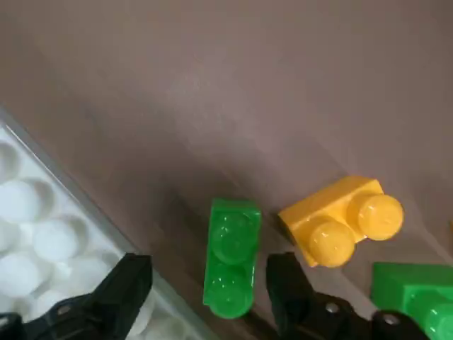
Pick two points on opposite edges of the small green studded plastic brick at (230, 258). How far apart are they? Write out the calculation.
Physical size ≈ 2.9 cm
Endpoints: (206, 256), (255, 261)
Size in the image = √((255 - 206)² + (261 - 256)²) = 49 px
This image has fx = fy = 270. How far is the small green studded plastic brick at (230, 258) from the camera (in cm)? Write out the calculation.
Distance from the camera = focal length × physical size / size in the image = 270 × 2.9 / 49 = 16.0 cm
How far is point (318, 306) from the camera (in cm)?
9.4
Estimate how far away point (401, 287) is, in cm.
17.7
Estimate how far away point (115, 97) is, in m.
0.19
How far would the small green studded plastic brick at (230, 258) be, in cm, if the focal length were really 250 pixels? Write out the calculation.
Distance from the camera = focal length × physical size / size in the image = 250 × 2.9 / 49 = 14.8 cm
